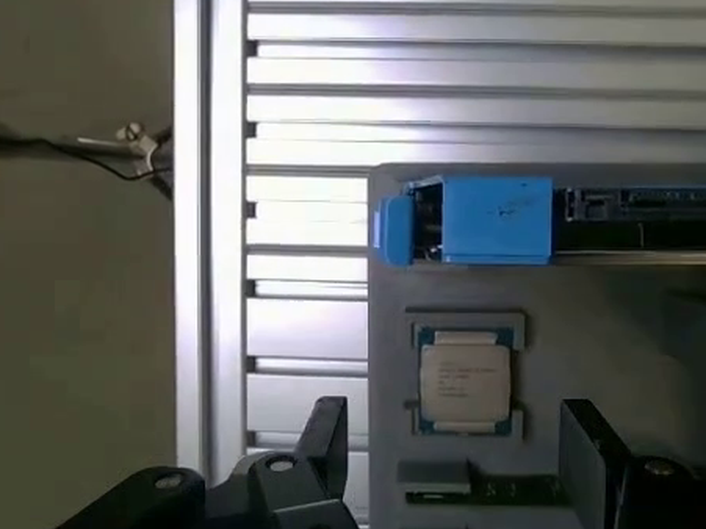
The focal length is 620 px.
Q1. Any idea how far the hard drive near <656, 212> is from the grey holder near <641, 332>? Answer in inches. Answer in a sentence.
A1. The real-world distance between the hard drive near <656, 212> and the grey holder near <641, 332> is approximately 6.5in.

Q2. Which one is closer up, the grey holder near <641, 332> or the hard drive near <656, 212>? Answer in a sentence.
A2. Of the two, the grey holder near <641, 332> and the hard drive near <656, 212>, the one nearest the camera is the hard drive.

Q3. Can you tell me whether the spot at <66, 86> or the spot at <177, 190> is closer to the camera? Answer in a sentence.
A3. Between the spot at <66, 86> and the spot at <177, 190>, the one that comes first in depth is the spot at <177, 190>.

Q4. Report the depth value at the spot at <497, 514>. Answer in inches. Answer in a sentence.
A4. Looking through the camera, the spot at <497, 514> is about 12.0in away.

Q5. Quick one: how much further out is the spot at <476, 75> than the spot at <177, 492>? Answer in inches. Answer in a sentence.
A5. With the spot at <177, 492> set to zero depth, the spot at <476, 75> sits at 7.4in.

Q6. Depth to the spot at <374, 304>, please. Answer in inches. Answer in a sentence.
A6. The range from the camera to the spot at <374, 304> is 11.8in.

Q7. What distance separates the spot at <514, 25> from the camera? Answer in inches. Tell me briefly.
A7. The depth of the spot at <514, 25> is 11.1in.

